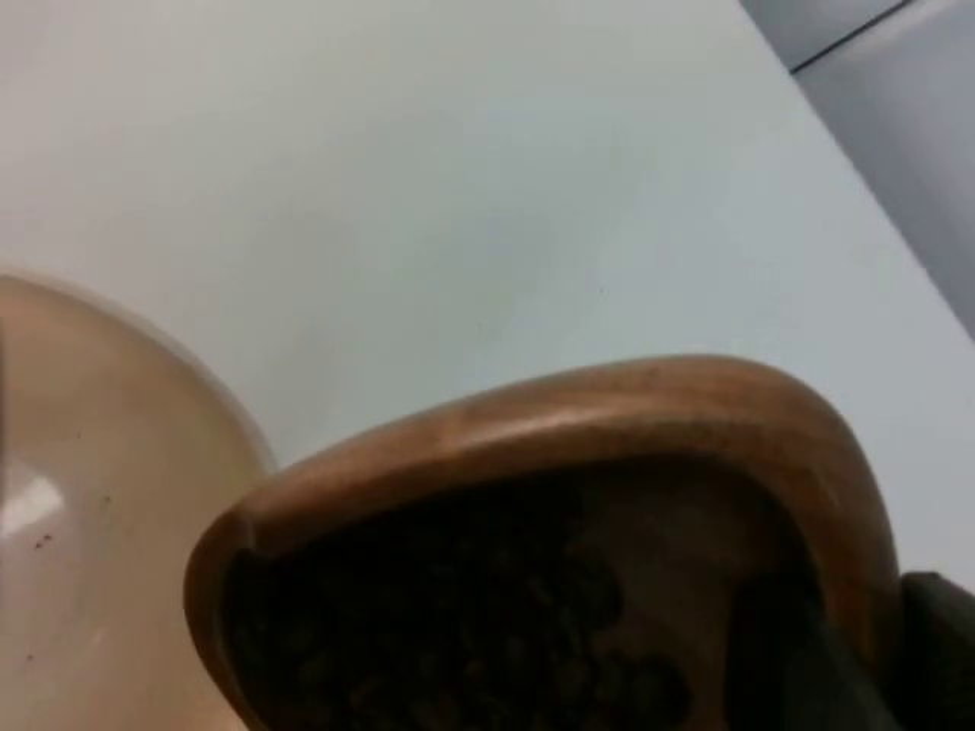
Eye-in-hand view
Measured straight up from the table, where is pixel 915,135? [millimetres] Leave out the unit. 18
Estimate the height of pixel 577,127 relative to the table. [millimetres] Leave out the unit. 0
